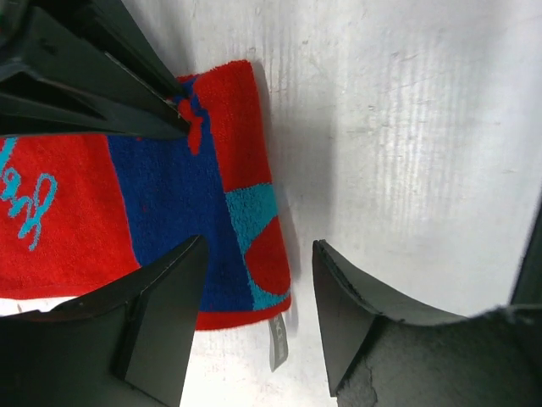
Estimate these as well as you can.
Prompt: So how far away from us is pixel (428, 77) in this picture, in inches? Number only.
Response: 6.1

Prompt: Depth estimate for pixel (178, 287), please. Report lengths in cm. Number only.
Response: 10.8

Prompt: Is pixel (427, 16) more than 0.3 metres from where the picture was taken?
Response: no

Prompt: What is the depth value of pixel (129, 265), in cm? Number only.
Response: 21.4

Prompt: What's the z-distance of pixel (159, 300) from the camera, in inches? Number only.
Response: 3.6

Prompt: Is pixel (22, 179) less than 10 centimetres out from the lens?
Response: no

